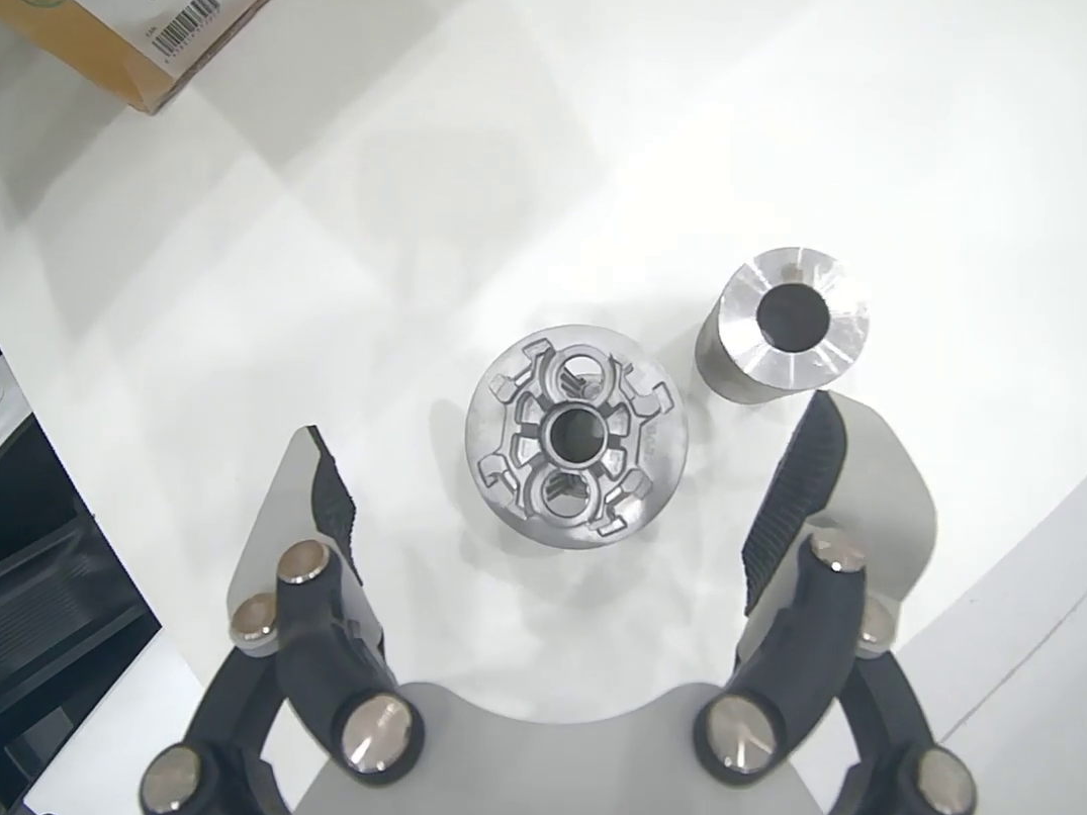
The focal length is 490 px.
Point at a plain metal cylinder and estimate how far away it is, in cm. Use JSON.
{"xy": [784, 338], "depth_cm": 12.8}
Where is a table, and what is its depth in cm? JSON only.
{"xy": [656, 98], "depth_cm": 18.2}
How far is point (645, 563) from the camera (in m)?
0.171
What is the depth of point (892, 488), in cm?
8.3
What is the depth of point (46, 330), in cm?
21.1
